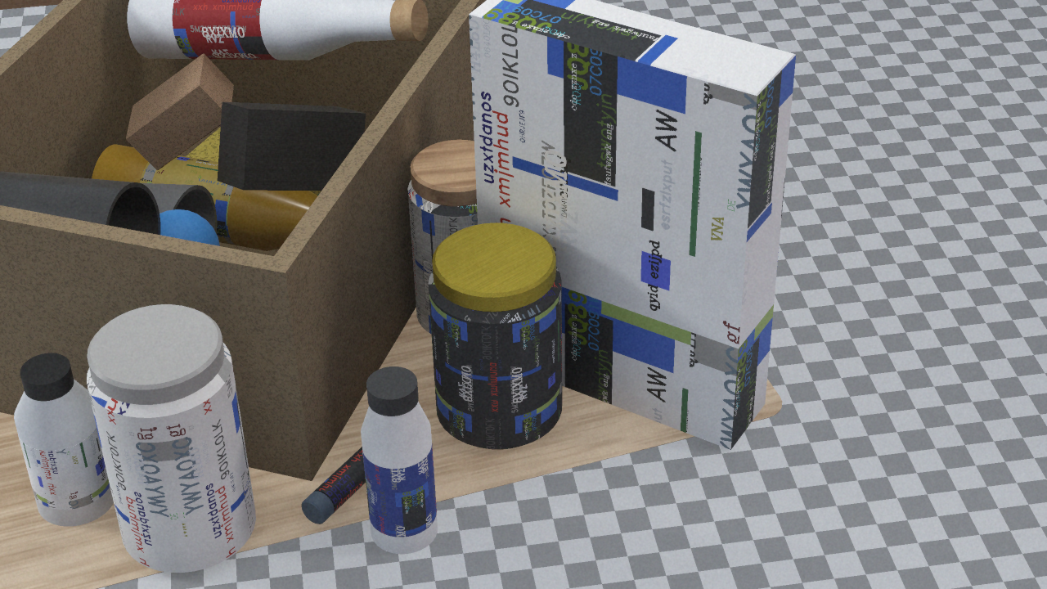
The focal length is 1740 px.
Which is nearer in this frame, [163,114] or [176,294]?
[176,294]

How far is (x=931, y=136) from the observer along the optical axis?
1.446 metres

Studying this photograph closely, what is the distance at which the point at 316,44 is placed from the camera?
1.287 metres

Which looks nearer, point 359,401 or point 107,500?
point 107,500

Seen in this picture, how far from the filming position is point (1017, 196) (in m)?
1.375

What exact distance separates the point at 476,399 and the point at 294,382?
4.70 inches

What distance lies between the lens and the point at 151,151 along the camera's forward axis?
130.5cm

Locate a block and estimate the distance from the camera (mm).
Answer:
(285, 145), 1253 mm

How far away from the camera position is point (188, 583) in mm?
1065

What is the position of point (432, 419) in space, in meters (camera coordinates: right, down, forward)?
(-0.062, 0.085, 1.179)

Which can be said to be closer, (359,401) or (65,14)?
(359,401)

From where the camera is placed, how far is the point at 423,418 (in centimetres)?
103.6

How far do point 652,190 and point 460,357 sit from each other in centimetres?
16.4

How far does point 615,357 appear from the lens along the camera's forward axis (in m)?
1.159

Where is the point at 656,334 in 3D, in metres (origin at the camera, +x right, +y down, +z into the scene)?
(0.086, 0.026, 1.127)

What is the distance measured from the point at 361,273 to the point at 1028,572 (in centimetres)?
46.3

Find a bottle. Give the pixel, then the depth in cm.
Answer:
(398, 463), 103.4 cm

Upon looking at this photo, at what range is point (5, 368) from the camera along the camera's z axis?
116.3cm

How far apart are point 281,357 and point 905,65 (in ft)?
2.347
